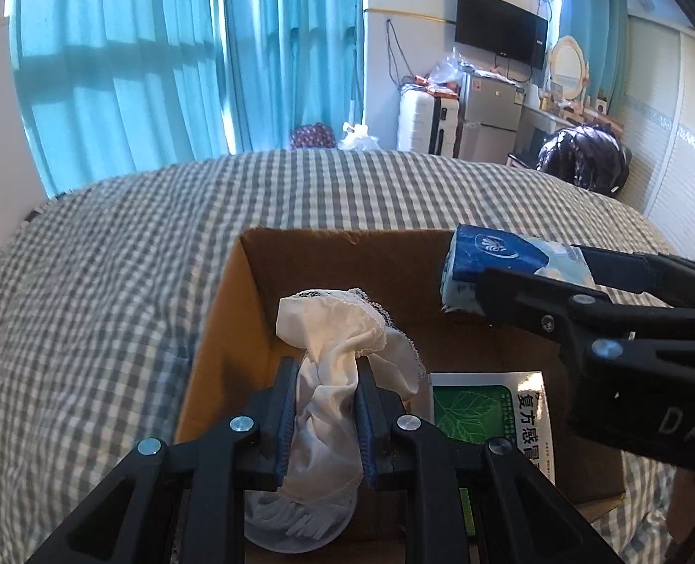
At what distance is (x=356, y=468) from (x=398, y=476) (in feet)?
0.127

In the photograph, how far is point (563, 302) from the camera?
0.075m

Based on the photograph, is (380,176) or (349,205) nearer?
(349,205)

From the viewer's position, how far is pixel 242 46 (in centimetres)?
149.3

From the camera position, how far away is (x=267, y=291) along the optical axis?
21.8 cm

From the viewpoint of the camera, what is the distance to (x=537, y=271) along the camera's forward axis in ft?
0.364

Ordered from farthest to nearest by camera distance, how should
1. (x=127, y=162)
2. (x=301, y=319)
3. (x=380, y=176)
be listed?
(x=127, y=162) > (x=380, y=176) > (x=301, y=319)

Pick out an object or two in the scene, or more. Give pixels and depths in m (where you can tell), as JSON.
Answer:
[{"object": "white lace-edged cloth", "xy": [336, 330]}, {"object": "open cardboard box", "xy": [229, 306], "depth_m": 0.164}, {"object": "fridge", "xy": [488, 109], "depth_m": 1.480}, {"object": "blue tissue pack", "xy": [499, 256], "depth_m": 0.121}]

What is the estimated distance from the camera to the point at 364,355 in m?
0.120

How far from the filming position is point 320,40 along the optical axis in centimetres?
158.4

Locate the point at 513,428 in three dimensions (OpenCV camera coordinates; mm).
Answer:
(92, 78, 135)

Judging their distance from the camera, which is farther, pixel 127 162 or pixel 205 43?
pixel 205 43

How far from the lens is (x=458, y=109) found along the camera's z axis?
1.468 m

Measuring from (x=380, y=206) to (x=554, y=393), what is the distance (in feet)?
0.950

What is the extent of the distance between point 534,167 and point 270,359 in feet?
5.061

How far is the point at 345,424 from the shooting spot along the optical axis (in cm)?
9.6

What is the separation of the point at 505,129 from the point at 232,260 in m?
2.002

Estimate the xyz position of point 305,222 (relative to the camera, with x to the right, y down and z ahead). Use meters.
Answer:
(-0.049, -0.070, 0.353)
